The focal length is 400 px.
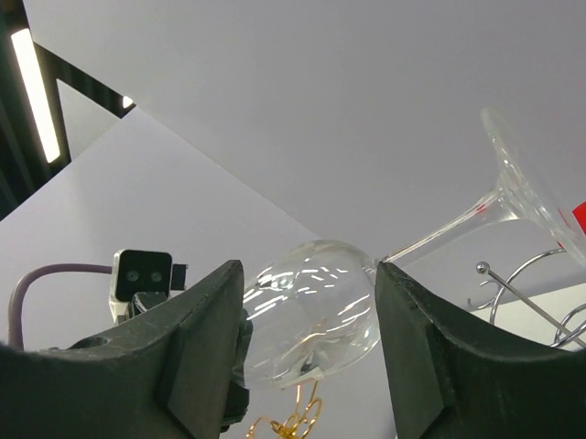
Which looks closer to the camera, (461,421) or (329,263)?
(461,421)

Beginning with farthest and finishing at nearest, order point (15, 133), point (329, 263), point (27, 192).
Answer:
point (27, 192) → point (15, 133) → point (329, 263)

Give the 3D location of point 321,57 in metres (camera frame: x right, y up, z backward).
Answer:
(0.046, 0.257, -0.625)

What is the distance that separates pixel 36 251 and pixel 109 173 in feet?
0.712

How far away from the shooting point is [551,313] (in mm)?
698

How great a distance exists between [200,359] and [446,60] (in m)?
0.554

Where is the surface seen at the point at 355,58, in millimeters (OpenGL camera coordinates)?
(96, 244, -597)

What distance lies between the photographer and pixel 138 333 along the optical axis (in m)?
0.081

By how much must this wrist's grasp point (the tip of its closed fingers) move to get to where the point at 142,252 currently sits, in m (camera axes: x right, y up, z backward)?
(-0.128, -0.009, -0.181)

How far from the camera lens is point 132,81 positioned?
92.7cm

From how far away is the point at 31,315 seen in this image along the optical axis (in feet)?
2.471

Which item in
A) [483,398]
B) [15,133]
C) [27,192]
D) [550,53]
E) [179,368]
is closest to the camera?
[483,398]

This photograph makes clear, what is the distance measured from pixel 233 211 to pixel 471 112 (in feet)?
1.918

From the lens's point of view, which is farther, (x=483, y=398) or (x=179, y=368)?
(x=179, y=368)

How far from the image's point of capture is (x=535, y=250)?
0.696 meters

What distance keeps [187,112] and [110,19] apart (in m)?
0.225

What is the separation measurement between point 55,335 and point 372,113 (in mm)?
697

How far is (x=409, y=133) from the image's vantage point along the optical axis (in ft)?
2.128

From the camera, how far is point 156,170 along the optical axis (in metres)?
0.941

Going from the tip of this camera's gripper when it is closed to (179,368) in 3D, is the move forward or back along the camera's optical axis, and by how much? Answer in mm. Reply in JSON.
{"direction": "back", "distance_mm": 70}

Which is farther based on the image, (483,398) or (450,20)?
(450,20)

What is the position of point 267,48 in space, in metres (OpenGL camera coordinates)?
(-0.041, 0.285, -0.664)

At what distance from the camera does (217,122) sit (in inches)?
34.68

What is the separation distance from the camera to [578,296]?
670mm

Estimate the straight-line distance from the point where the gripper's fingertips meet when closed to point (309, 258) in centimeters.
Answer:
5.2

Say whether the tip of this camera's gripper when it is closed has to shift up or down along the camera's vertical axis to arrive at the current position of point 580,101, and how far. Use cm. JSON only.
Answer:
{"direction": "up", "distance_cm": 16.9}

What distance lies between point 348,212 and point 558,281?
0.435m
